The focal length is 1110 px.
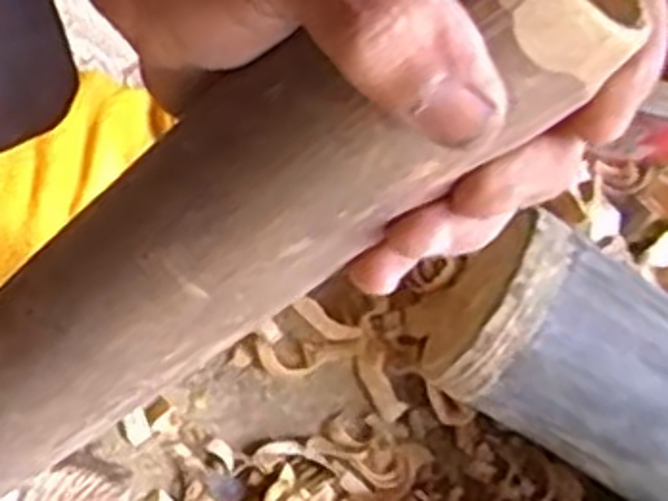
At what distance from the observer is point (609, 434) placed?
42.3 cm

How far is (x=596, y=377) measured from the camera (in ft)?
1.371

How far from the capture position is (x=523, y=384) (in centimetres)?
42.0

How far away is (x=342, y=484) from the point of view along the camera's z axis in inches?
18.66

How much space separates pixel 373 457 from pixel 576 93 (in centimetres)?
29.0

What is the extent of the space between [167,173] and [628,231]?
30.5cm

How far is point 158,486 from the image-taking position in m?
0.464

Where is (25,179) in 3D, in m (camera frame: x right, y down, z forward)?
(-0.105, -0.024, 0.367)

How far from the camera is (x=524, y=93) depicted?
8.53 inches

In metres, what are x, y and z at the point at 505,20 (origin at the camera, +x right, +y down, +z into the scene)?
(0.030, -0.042, 0.207)

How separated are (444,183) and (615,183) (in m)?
0.308

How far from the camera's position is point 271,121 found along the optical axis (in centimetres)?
23.5

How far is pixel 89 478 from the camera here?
0.424 metres

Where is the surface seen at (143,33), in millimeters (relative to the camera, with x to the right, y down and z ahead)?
(-44, -50, 250)

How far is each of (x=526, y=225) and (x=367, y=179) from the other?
21.6 cm

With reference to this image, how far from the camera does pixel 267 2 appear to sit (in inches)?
8.72

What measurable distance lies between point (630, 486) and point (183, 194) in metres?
0.255
